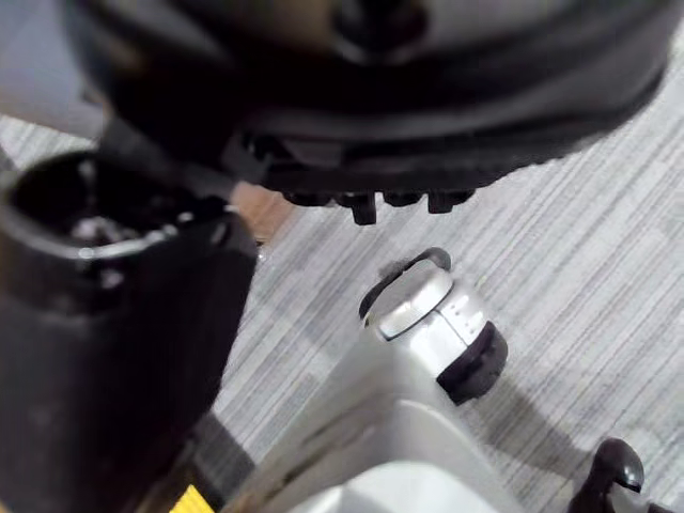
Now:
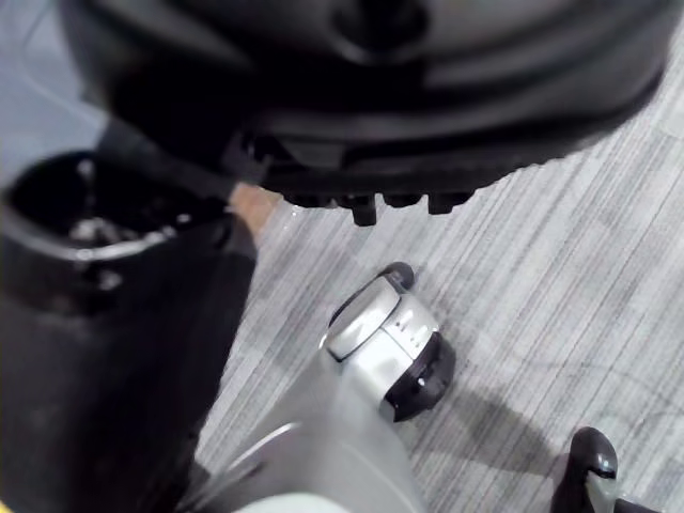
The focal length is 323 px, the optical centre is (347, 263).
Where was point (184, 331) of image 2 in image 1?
on the gripper
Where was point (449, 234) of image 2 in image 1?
[494, 226]
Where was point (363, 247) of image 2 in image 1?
[403, 229]
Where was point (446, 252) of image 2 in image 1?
[488, 244]
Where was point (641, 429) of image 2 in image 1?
[672, 447]
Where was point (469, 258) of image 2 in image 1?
[513, 252]
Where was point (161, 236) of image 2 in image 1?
on the gripper
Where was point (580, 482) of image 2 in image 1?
[603, 492]
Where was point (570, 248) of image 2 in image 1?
[622, 253]
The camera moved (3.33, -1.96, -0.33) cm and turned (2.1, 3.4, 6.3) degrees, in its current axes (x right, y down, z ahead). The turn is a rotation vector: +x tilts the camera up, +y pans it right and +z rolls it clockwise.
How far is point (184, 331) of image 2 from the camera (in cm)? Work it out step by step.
Same point in image 1: it moves with the camera, so can't triangulate
Depth by eye ≈ 5.3 cm
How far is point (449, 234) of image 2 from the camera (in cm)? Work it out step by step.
Same point in image 1: (494, 226)
Lens distortion: small
Without the rotation = (494, 226) rotated by (-2.1, -3.4, -6.3) degrees = (467, 224)
Shift in x = 467 − 449 = 18 px
Pixels from centre = 467 − 347 = 120 px
Depth = (focal length × move right − pixels from centre × move ahead) / shift = (323 × 3.33 − 120 × (-0.33)) / 18 = (1075.59 − (-39.6)) / 18 = 1115.19 / 18 = 62.0 cm
